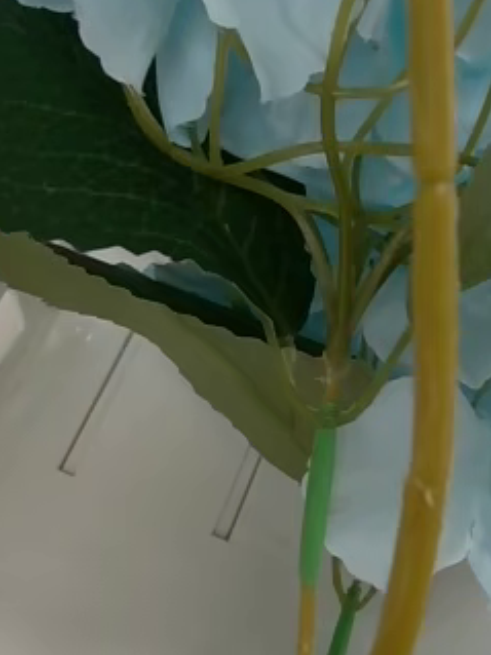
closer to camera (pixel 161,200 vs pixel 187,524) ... Pixel 161,200.
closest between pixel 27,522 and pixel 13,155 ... Pixel 13,155.
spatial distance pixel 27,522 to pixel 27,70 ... 5.0 inches.
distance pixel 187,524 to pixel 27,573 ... 1.8 inches.
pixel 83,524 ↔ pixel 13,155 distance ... 4.7 inches.
